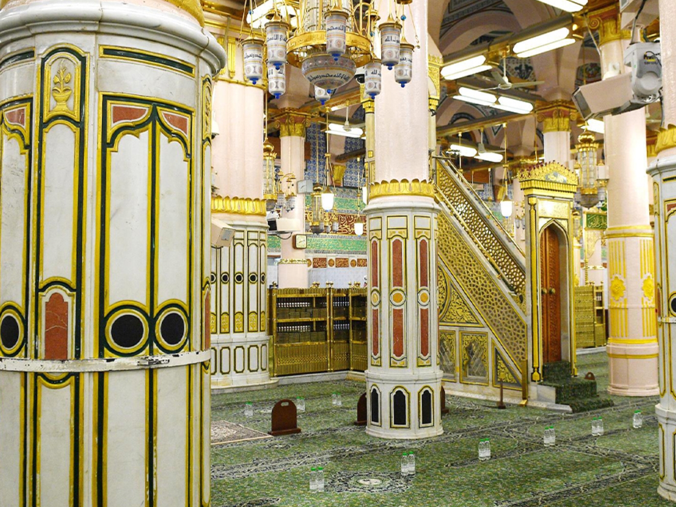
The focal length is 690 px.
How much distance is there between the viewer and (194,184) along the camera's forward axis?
1.82 meters

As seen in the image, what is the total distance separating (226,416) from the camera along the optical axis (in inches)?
278

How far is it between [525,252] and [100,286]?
6.47 meters

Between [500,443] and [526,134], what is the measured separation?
14275mm

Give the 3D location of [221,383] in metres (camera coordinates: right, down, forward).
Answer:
(-1.51, 1.68, 8.93)

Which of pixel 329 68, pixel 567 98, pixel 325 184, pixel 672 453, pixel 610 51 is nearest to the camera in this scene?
pixel 672 453

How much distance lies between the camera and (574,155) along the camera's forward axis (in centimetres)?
1173

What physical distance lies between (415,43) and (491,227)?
9.09 ft

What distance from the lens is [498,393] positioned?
305 inches

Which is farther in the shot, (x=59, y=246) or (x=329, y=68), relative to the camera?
(x=329, y=68)

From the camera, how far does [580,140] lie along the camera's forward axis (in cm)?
931

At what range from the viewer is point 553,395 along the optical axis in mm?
7234

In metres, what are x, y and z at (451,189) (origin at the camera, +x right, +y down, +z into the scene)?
(1.43, -0.81, 8.67)

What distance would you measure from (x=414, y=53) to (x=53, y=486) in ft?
17.5

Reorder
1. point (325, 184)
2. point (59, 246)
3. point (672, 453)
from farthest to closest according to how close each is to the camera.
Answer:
point (325, 184) → point (672, 453) → point (59, 246)

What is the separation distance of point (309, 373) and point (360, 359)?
0.79 m

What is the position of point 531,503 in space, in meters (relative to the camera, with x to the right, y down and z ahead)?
(1.14, 1.47, 4.04)

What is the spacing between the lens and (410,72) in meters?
5.54

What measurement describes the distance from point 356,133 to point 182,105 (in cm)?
1130

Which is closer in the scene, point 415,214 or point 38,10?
point 38,10

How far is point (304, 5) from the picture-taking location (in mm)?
5302

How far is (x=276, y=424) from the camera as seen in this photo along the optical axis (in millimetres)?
6103

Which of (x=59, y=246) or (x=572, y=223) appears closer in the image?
(x=59, y=246)
